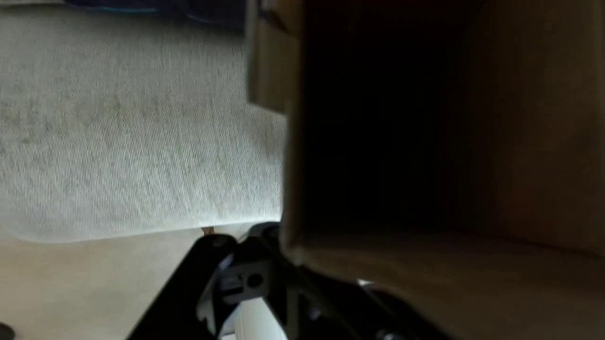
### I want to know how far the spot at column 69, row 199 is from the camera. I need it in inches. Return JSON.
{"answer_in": 18.3}

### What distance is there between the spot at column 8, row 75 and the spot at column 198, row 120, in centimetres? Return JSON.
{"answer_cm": 23.5}

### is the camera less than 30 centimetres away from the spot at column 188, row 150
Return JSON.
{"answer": false}

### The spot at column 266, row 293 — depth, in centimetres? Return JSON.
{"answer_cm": 12.0}

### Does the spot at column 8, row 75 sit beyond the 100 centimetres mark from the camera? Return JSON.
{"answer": false}

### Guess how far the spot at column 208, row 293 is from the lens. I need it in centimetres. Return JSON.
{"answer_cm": 9.1}

